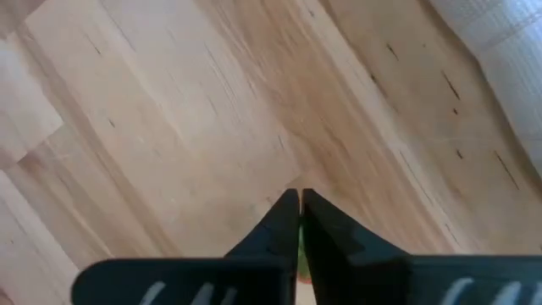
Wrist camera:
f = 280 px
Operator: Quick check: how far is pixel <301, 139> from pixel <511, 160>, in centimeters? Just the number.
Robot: 9.5
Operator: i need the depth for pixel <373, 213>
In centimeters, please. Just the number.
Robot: 13.0
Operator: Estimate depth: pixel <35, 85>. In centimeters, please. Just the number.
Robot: 13.5
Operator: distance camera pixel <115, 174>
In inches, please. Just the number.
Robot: 5.4
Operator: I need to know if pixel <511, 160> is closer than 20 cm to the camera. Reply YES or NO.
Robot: YES
